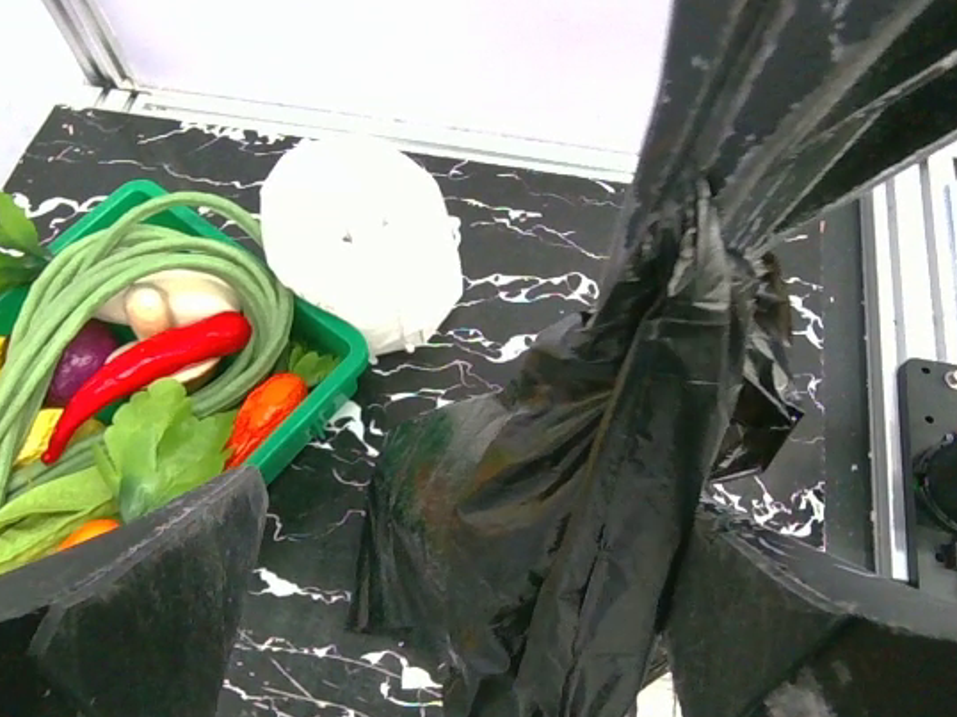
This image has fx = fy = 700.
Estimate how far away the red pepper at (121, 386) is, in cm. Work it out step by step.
Actual span ≈ 14.0 cm
Endpoints: (55, 426), (241, 314)
Span in the image = √((241 - 55)² + (426 - 314)²) = 217 px
Depth = focal length × actual span / span in the image = 700 × 14.0 / 217 = 45.2 cm
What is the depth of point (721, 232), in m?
0.100
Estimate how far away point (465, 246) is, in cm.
57.4
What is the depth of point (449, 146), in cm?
62.4
